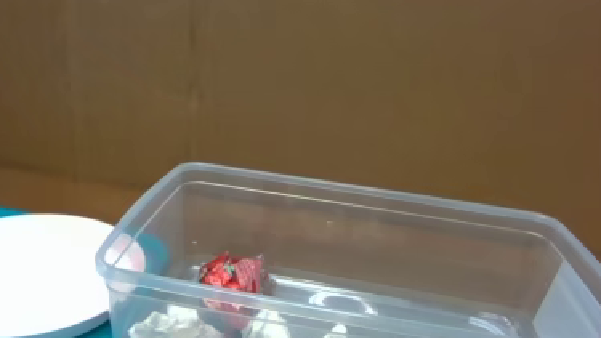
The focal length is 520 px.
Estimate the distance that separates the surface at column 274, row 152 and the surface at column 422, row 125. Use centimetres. 17.0 centimetres
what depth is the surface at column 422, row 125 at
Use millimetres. It's about 591 millimetres away.
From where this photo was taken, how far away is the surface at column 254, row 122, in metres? About 0.607 metres.
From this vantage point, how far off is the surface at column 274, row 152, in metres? Somewhere near 0.618 metres.
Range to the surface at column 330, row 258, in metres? I'd say 0.458 metres.
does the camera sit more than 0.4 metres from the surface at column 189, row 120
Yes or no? Yes
